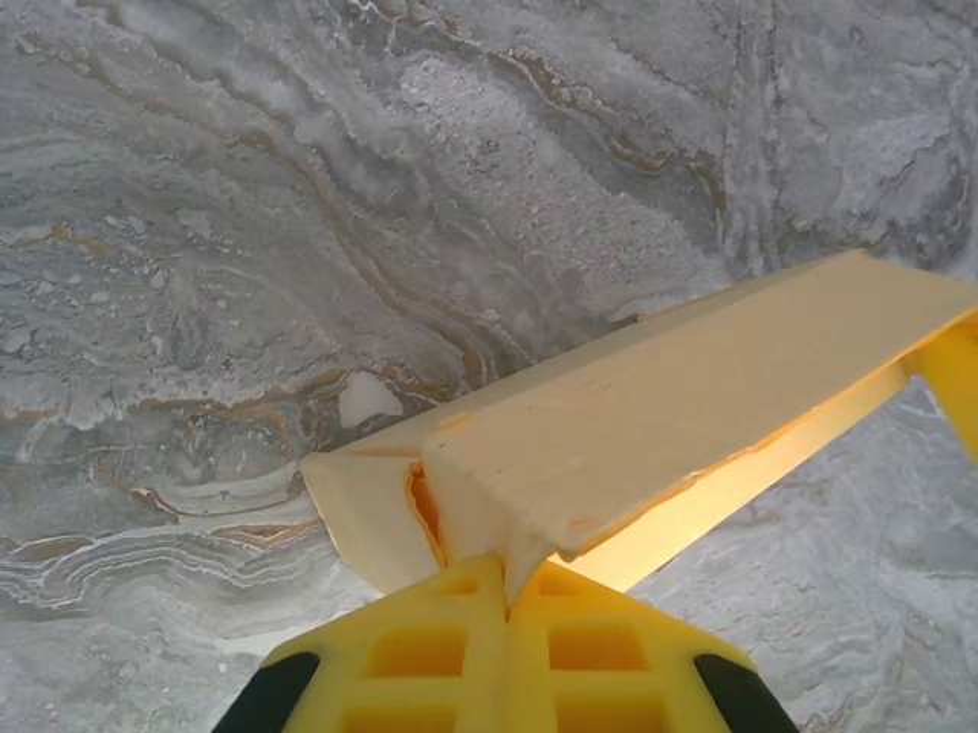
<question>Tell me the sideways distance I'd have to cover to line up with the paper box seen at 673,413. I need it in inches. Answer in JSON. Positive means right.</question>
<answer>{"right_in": 1.2}</answer>
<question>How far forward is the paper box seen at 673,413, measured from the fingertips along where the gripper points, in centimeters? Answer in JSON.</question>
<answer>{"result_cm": 2.3}</answer>
